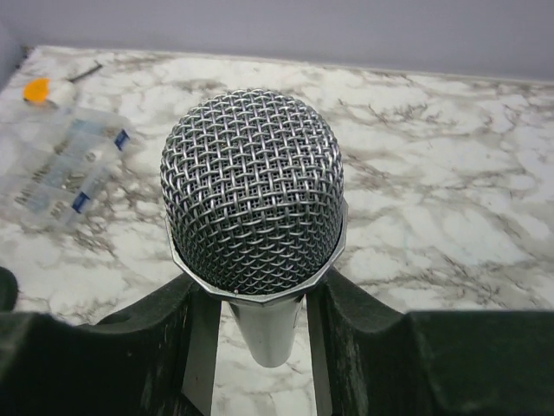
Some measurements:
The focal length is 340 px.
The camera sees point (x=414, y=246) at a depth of 0.457 metres.
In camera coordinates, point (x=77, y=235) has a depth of 0.495 metres.
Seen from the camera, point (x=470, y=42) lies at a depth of 0.557 metres.
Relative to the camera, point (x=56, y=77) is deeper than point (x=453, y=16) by 0.136 metres.
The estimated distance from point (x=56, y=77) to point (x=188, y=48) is 0.265 metres.
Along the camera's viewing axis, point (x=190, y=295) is 0.092 metres out.
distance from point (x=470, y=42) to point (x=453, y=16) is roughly 0.060 metres
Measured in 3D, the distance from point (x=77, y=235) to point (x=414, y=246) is 0.480 metres.
